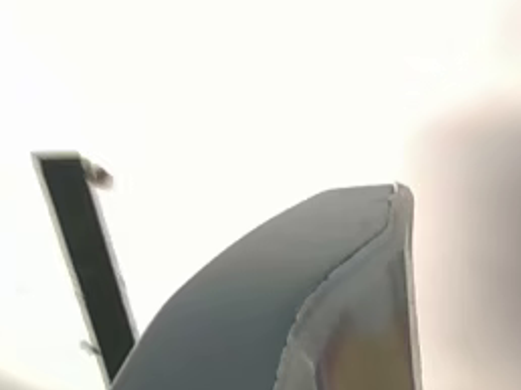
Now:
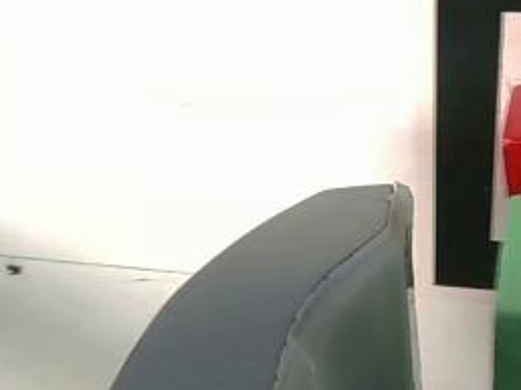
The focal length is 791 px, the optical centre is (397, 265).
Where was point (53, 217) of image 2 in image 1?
out of view
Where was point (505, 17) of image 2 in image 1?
out of view
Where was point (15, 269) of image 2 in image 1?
out of view
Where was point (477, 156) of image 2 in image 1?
out of view
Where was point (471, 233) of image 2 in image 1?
out of view
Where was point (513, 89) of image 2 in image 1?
out of view
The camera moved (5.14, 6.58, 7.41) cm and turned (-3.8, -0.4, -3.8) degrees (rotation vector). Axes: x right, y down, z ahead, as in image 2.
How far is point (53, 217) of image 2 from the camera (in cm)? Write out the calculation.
Same point in image 1: out of view, so can't triangulate
Depth by eye ≈ 27.1 cm
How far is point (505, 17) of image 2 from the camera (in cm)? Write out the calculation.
Same point in image 1: out of view, so can't triangulate
Depth by eye ≈ 20.9 cm
